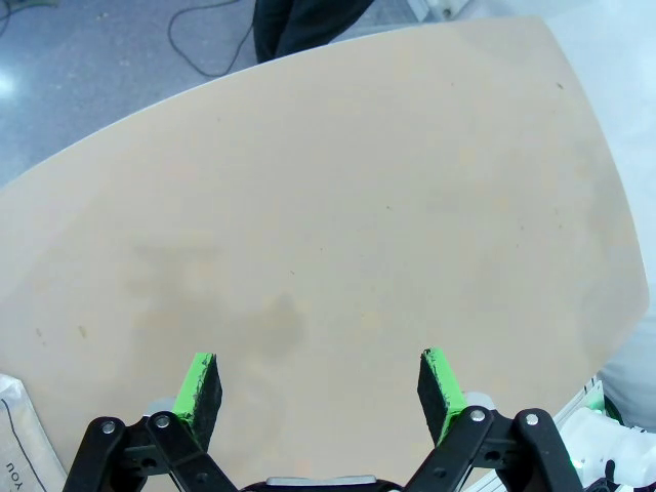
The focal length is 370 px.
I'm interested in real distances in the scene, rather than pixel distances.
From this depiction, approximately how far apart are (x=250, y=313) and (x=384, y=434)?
20.2 cm

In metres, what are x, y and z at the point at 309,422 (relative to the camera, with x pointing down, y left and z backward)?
(0.181, 0.019, -0.363)

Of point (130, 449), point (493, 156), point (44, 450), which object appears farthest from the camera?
point (493, 156)

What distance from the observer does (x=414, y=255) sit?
1.304 feet

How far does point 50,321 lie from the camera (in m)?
0.309

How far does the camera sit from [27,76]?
41.25 inches

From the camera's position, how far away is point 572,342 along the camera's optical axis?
0.453m

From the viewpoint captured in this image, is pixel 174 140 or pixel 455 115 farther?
pixel 455 115

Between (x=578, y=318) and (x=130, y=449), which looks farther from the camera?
(x=578, y=318)

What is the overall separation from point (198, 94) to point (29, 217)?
0.759ft

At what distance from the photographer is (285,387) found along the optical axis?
360mm

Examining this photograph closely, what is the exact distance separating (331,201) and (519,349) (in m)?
0.305

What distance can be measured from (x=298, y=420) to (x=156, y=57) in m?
1.379

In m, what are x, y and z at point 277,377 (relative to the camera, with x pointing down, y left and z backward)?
(0.128, 0.051, -0.359)

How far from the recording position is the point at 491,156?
0.429m

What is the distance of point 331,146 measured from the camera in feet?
1.260

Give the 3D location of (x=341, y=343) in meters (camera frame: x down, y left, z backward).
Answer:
(0.096, -0.015, -0.375)

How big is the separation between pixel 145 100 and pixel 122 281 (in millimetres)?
1116

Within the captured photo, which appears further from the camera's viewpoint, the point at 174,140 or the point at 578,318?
the point at 578,318

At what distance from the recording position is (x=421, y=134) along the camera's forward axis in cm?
40.7

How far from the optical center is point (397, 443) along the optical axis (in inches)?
15.07

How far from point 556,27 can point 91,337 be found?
4.405 feet

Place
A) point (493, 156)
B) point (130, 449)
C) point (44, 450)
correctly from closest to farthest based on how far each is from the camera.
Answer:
point (130, 449), point (44, 450), point (493, 156)
